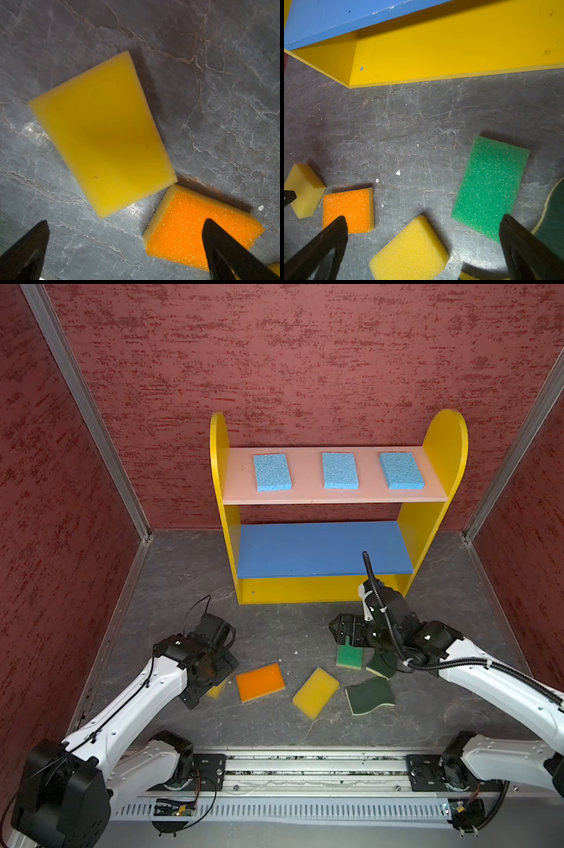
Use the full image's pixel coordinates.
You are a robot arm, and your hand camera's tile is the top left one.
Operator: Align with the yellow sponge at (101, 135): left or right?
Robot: Left.
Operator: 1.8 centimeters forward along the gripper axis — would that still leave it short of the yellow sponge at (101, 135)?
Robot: Yes.
